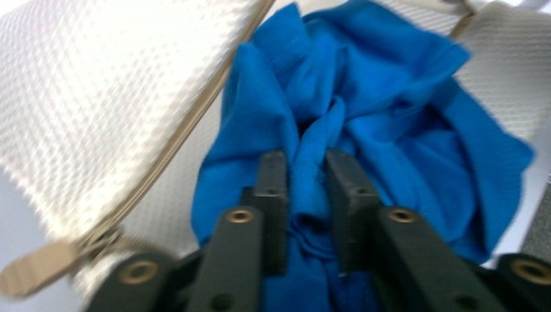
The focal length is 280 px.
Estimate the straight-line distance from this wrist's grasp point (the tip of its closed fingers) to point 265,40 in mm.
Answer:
59

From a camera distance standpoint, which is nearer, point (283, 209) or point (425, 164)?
point (283, 209)

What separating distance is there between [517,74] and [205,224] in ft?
0.764

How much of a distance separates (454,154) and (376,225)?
0.068 meters

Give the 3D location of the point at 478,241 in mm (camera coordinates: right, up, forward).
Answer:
(75, -31, 102)

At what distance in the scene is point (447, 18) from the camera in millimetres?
229

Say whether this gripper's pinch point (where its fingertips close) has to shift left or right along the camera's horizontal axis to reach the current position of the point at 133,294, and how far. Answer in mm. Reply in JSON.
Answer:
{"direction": "left", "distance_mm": 36}

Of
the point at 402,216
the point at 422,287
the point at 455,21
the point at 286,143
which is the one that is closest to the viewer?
the point at 422,287

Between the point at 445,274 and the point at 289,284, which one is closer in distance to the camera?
the point at 445,274

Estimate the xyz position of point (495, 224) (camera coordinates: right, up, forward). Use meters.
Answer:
(0.079, -0.025, 0.100)

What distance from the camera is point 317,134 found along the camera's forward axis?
0.105m

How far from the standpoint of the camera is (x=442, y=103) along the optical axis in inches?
4.66

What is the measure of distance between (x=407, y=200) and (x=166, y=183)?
109 millimetres

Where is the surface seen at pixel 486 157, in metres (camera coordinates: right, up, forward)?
(0.081, -0.001, 0.106)

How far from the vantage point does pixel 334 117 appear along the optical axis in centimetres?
11.1

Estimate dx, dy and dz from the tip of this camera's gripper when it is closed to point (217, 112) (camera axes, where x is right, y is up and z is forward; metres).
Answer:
(-0.044, 0.032, 0.055)

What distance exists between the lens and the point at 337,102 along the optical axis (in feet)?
0.380

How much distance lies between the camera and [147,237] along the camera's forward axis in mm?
125

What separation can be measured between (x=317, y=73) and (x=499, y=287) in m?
0.090

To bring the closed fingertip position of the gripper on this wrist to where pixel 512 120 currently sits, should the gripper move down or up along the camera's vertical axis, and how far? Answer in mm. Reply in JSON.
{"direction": "up", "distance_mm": 29}

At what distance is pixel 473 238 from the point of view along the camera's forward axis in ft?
0.334

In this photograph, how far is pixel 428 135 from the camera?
4.68 inches

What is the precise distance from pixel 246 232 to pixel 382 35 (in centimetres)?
11.0

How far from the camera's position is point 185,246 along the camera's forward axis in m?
0.114

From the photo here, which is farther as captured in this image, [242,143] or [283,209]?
[242,143]

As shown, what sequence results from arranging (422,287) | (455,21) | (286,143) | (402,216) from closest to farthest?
(422,287), (402,216), (286,143), (455,21)

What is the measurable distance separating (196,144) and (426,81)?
115mm
